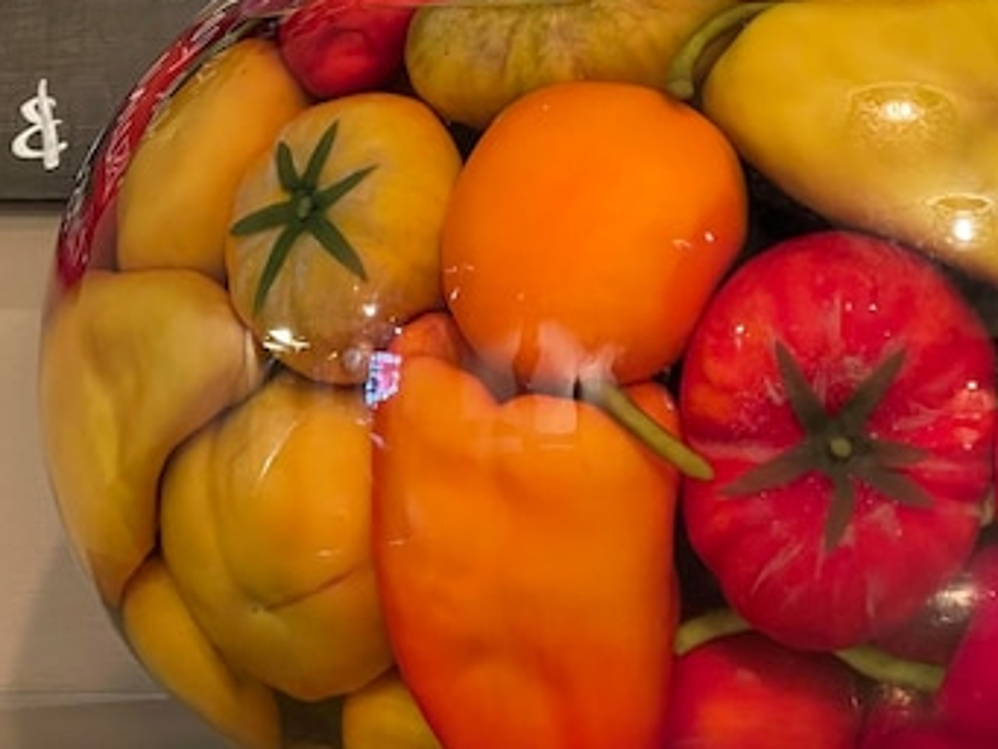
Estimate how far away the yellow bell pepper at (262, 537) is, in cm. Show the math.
Opposite edges: (277, 375), (308, 703)
Real span ≈ 7.8 cm
Span in the image = √((308 - 277)² + (703 - 375)²) = 329 px
Focal length ≈ 2300 px
Depth = focal length · real span / span in the image = 2300 · 7.8 / 329 = 54.5 cm
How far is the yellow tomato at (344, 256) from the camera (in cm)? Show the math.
Opposite edges: (344, 98), (344, 385)
Real span ≈ 6.8 cm
Span in the image = 385 - 98 = 287 px
Depth = focal length · real span / span in the image = 2300 · 6.8 / 287 = 54.5 cm
